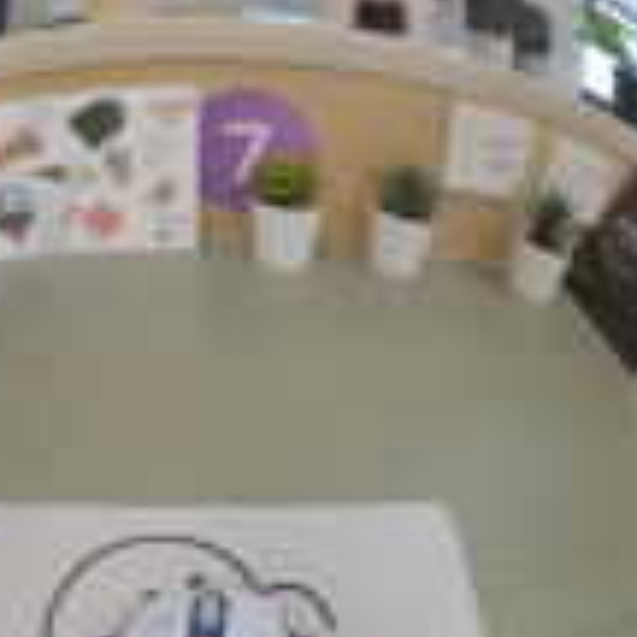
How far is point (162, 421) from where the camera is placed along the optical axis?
0.277m

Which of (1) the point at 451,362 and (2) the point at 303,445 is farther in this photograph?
(1) the point at 451,362

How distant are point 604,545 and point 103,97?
48.5cm

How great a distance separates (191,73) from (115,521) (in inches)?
13.85

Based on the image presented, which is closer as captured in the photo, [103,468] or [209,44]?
[103,468]

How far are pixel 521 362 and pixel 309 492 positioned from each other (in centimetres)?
22.7

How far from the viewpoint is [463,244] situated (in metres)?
0.520

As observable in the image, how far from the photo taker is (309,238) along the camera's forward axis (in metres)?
0.431

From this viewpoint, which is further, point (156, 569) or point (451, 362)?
point (451, 362)

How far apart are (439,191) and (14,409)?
0.409 meters

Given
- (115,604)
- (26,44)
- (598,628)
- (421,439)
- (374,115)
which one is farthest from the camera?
(374,115)

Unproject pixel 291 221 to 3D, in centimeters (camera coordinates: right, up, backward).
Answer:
(-1.8, 7.9, -41.1)

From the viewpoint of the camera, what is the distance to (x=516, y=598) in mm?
219

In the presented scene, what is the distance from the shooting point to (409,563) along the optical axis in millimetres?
227

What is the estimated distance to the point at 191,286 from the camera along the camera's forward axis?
402 millimetres

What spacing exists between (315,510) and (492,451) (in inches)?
4.98

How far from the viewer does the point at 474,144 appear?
45.6cm

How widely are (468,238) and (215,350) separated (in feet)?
1.009

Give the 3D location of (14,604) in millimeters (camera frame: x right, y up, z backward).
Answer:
(-129, -120, -169)

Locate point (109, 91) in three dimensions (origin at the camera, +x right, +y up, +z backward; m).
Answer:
(-0.158, 0.201, -0.379)

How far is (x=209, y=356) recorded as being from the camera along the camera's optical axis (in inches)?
13.04

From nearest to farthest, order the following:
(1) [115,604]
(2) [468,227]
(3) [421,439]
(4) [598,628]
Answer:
(1) [115,604], (4) [598,628], (3) [421,439], (2) [468,227]

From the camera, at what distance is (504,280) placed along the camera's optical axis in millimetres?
511
